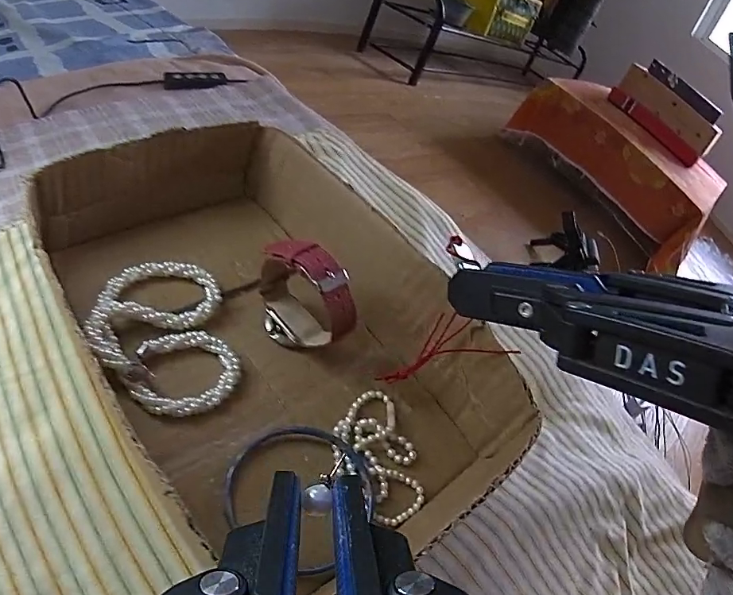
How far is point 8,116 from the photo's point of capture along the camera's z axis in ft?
1.142

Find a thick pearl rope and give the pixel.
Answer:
(160, 340)

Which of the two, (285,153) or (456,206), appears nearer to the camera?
(285,153)

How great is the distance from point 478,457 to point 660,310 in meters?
0.167

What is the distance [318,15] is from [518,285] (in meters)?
2.066

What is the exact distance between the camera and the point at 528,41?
213.2 centimetres

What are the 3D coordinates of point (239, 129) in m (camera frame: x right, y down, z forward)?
(-0.081, -0.114, 0.306)

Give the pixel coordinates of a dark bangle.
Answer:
[248,467]

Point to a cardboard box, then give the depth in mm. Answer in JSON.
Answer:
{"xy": [478, 372], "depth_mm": 255}

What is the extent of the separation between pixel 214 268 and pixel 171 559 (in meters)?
0.172

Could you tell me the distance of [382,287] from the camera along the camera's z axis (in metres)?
0.290

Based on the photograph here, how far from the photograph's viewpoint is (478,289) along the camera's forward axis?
184 mm

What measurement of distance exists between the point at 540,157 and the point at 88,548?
5.622ft

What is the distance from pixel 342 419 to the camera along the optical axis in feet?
0.810

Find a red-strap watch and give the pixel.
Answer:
(312, 296)

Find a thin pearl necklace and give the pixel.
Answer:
(383, 451)

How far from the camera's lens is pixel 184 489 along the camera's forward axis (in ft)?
0.635

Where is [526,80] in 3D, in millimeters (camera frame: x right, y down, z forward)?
(954, -1288, 2577)

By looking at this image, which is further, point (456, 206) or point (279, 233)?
point (456, 206)

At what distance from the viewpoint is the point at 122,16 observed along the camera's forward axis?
2.179 feet

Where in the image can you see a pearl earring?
[317,499]

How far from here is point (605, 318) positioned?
10.6 cm

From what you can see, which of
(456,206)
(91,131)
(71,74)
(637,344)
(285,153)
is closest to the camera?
(637,344)
